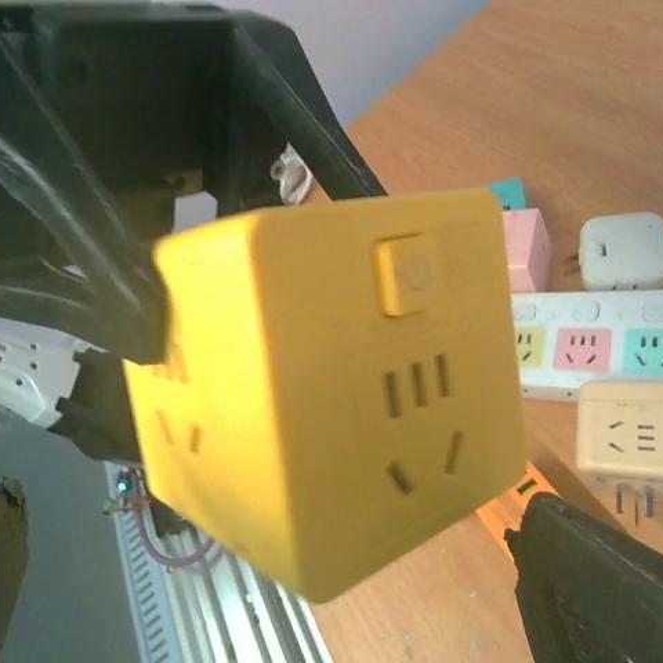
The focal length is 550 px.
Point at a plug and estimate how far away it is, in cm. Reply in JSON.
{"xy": [634, 421], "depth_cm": 31.0}
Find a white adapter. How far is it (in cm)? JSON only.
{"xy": [625, 247], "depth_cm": 40.5}
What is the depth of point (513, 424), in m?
0.103
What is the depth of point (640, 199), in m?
0.438
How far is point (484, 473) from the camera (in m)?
0.099
